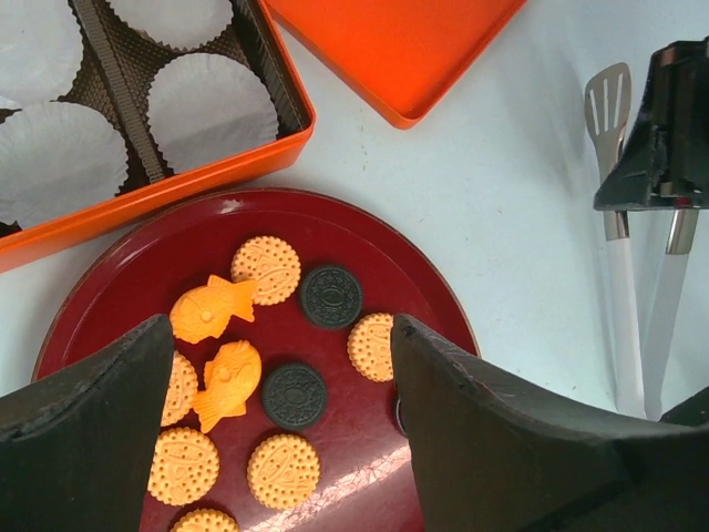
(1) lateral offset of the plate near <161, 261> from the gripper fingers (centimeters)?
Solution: Left by 8.3 centimeters
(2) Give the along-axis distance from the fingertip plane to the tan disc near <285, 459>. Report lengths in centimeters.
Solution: 2.1 centimeters
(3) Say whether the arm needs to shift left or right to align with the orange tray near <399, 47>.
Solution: Right
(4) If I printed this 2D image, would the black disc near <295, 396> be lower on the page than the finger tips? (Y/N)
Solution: Y
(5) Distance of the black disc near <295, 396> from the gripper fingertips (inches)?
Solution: 7.3 inches
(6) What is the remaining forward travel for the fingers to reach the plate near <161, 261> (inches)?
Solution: 5.1 inches
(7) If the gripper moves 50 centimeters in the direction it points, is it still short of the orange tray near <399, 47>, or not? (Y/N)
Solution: N
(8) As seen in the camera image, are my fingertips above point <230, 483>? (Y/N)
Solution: Y
